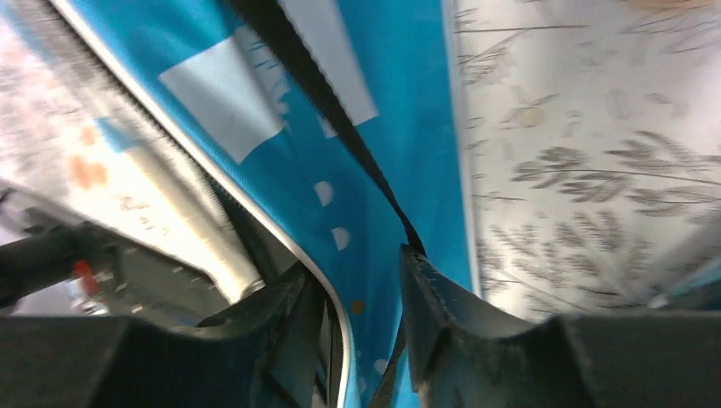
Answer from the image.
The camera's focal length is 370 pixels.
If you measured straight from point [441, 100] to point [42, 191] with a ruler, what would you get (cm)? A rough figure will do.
Approximately 52 cm
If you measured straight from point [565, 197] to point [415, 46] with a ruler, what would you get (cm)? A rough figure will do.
Approximately 10 cm
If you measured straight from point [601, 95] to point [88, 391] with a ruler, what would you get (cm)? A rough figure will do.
Approximately 19 cm
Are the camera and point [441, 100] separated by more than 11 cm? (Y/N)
Y
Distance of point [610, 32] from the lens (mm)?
Approximately 149 mm
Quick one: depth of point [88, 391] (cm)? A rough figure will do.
Approximately 3 cm
